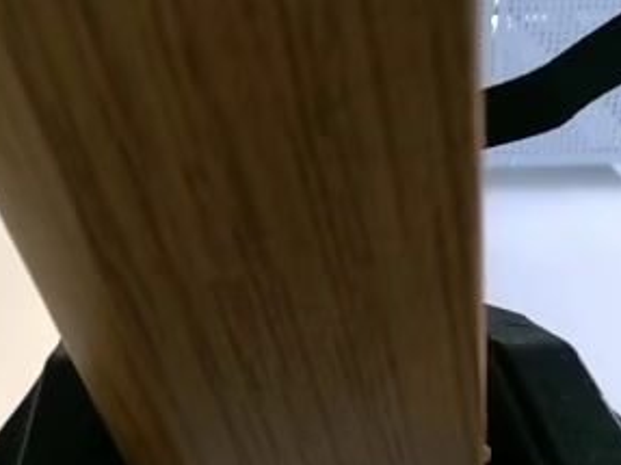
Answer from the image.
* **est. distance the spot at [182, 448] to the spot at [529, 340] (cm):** 3.3
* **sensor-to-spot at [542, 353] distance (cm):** 7.5
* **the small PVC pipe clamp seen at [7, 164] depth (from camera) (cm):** Not in view.
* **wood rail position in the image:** [236, 219]
